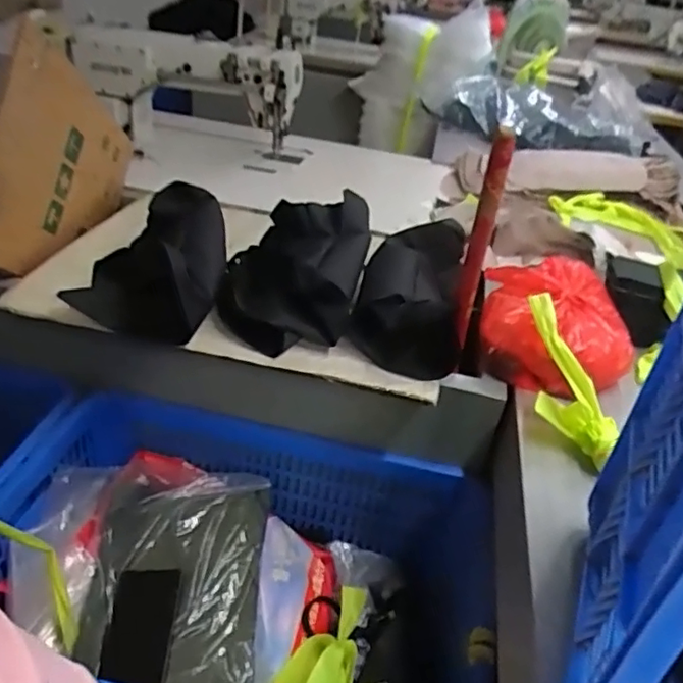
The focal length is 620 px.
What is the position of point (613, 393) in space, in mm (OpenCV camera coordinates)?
(367, 71, 835)

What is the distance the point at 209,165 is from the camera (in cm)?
141.5

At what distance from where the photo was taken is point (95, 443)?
3.068 feet

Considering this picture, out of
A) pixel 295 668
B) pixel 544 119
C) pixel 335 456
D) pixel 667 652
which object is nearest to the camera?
pixel 667 652

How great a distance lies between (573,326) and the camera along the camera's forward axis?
2.650 ft

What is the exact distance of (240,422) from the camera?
3.048 feet

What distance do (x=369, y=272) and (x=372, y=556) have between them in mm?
443

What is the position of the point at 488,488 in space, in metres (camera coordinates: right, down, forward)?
(0.204, 0.204, 0.855)

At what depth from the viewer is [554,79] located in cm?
207.0

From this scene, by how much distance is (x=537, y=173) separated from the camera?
4.366ft

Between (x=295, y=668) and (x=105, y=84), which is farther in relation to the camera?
(x=105, y=84)

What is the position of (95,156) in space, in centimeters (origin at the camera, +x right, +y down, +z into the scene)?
(-42.6, -32.0, 106.8)

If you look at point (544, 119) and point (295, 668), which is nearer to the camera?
point (295, 668)

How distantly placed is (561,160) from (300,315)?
892 millimetres

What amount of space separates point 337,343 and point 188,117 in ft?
3.605

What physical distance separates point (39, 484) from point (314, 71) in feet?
6.793

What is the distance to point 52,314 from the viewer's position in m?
0.819

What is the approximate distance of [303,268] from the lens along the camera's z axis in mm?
820

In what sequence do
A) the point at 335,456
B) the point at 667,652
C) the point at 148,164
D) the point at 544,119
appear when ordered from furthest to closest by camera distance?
the point at 544,119 → the point at 148,164 → the point at 335,456 → the point at 667,652

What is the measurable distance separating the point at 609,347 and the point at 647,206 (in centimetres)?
65.2

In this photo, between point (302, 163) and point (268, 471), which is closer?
point (268, 471)

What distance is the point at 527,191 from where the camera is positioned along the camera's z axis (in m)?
1.307

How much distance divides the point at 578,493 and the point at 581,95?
197.2 cm
